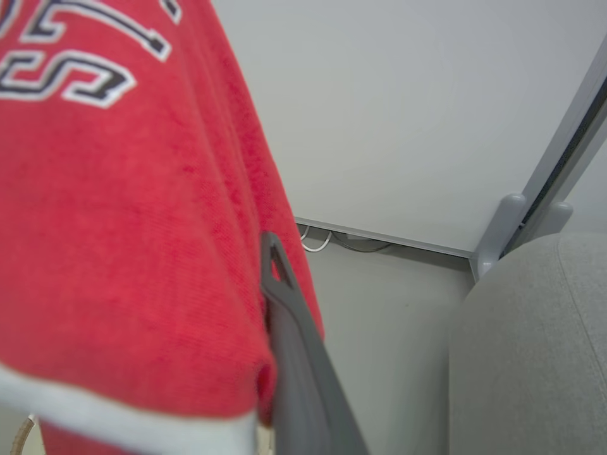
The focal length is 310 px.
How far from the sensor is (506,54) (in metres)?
0.49

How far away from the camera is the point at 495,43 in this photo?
1.592 ft

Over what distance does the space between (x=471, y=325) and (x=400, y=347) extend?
0.693ft

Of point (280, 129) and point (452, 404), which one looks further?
point (280, 129)

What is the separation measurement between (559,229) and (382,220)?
322 millimetres

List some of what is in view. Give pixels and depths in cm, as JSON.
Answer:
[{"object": "grey seat", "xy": [567, 347], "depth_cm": 28.4}]

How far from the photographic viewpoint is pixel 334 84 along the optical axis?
0.57m

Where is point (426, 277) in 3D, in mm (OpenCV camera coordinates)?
(284, 116, 765)

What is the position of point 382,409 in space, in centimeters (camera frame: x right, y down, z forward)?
(12.8, 30.1, 52.6)

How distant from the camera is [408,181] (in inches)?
25.83

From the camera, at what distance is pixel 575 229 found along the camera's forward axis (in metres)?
0.64

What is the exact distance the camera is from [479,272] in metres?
0.69

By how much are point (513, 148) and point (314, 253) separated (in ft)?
1.47

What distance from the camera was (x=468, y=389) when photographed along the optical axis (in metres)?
0.39

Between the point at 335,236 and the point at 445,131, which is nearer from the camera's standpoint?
the point at 445,131

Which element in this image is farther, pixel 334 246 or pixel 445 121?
pixel 334 246

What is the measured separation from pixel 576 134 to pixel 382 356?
0.50 meters

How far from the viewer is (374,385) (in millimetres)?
555
